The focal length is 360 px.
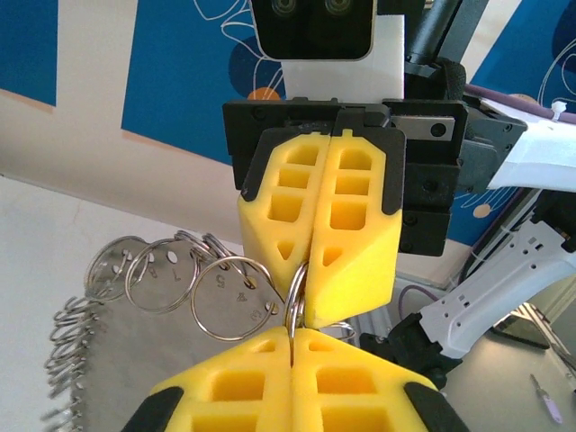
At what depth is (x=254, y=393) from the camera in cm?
7.2

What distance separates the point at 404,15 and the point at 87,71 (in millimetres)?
615

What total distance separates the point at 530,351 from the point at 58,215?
98.5cm

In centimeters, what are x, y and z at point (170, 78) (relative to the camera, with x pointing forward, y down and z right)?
(59.1, -22.9, -19.8)

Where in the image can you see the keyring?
(292,301)

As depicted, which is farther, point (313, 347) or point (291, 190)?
point (291, 190)

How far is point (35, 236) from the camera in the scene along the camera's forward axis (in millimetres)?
540

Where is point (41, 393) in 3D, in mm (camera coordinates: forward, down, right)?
(382, 194, -269)

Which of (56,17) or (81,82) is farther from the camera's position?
(81,82)

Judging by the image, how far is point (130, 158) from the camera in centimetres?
67.0

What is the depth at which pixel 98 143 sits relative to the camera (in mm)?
653

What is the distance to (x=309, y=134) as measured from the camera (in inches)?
5.00

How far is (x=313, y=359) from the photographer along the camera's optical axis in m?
0.073

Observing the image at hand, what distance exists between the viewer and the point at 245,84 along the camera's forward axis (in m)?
0.598

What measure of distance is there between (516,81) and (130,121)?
673mm

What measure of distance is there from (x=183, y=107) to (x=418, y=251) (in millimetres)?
556

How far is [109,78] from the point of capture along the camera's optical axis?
1.934 feet
